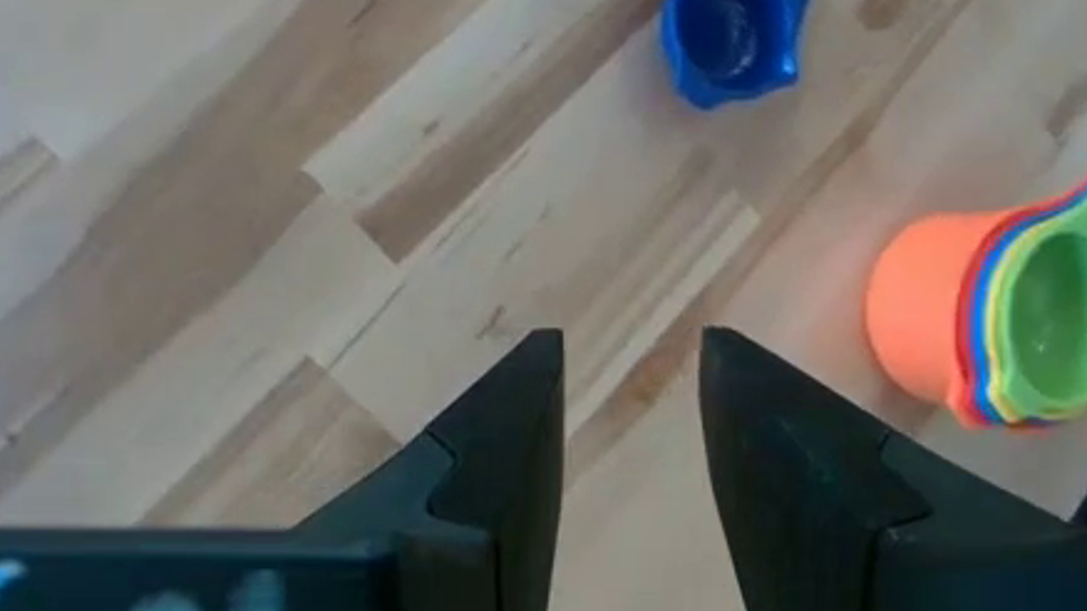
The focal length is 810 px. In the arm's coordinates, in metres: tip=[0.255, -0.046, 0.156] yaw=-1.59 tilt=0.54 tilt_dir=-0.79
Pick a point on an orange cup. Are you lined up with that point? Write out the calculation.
Orange cup: at (919, 271)
Spot straight below the gripper: (405, 299)
Error right in the picture ≈ 0.190 m
Error up in the picture ≈ 0.007 m
Picture right, in the arm's axes = (cos(yaw), sin(yaw)) = (cos(-1.59), sin(-1.59)) = (-0.019, -1.000)
Picture up, in the arm's axes = (-sin(yaw), cos(yaw)) = (1.000, -0.019)
Move = error right · picture right + error up · picture up = 0.190 · (-0.019, -1.000) + 0.007 · (1.000, -0.019) = (0.003, -0.190) m
New position = tip + move = (0.255, -0.046) + (0.003, -0.190) = (0.258, -0.236) m
Distance to move = √(0.003² + (-0.190)²) = 0.190 m
Lined up (within 0.02 m)? 0.190 ≥ 0.02, so no
